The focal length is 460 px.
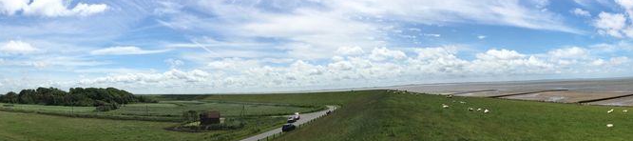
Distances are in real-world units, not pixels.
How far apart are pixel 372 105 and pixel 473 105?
17.3 m

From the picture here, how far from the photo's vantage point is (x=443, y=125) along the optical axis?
1235 inches

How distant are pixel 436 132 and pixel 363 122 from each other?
944 centimetres

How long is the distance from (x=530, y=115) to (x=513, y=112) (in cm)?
242

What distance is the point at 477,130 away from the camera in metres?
31.4

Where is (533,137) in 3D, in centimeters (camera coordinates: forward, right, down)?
(2907, 1478, 458)

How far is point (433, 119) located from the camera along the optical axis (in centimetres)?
3459

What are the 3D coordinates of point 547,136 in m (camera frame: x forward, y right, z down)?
(29.68, 16.19, 4.64)

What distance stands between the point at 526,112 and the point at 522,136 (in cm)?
1907

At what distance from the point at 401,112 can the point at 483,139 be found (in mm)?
10864

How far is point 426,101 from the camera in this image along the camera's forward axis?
58.5 metres

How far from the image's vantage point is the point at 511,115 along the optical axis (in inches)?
1742

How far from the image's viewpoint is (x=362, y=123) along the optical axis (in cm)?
3544

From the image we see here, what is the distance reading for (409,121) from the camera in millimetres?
31618

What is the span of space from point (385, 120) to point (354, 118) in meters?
10.9

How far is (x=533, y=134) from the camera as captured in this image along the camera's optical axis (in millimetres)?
30807

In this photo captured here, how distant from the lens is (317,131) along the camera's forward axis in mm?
45254

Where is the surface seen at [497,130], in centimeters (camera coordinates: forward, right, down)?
(3198, 1333, 445)
